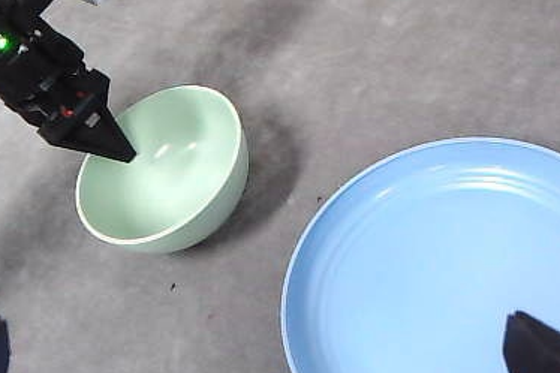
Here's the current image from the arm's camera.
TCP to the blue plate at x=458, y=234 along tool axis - 25.8 centimeters
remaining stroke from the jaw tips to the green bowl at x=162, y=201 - 36.8 centimeters
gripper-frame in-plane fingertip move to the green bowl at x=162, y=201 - left 7.2 centimeters; down 13.4 centimeters
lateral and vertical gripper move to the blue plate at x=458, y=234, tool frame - right 12.0 centimeters; down 10.7 centimeters
